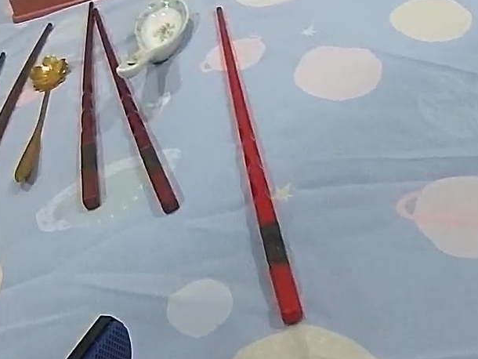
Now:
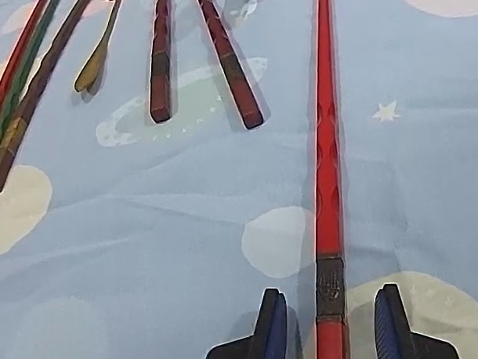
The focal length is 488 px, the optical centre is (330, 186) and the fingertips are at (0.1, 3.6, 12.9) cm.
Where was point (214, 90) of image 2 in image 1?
[136, 179]
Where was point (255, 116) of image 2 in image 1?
[171, 202]
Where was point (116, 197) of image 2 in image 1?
[58, 276]
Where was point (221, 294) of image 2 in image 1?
[150, 357]
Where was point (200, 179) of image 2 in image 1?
[128, 259]
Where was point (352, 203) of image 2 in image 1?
[255, 274]
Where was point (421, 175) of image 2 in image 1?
[311, 246]
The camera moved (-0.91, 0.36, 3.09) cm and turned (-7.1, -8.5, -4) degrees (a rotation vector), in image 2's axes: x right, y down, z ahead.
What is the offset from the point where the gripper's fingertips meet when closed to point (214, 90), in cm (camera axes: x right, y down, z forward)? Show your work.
Same point in image 1: (136, 179)
Lens distortion: too large to triangulate
Depth by eye ~ 18.9 cm
Right of the camera = (x - centre x) * depth / focal length = (214 - 330) * 18.9 / 488 = -4.5 cm
Down from the camera = (y - centre y) * depth / focal length = (90 - 186) * 18.9 / 488 = -3.7 cm
Offset = (right, down, depth) - fingertips = (-4.5, -3.7, 18.9) - (0.1, 3.6, 12.9) = (-4.6, -7.3, 6.0) cm
Between the fingers? no
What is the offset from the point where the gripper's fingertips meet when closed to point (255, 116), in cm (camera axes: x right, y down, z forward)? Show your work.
Same point in image 1: (171, 202)
Lens distortion: too large to triangulate
Depth by eye ~ 17.3 cm
Right of the camera = (x - centre x) * depth / focal length = (255 - 330) * 17.3 / 488 = -2.7 cm
Down from the camera = (y - centre y) * depth / focal length = (116 - 186) * 17.3 / 488 = -2.5 cm
Offset = (right, down, depth) - fingertips = (-2.7, -2.5, 17.3) - (0.1, 3.6, 12.9) = (-2.8, -6.1, 4.4) cm
Between the fingers? no
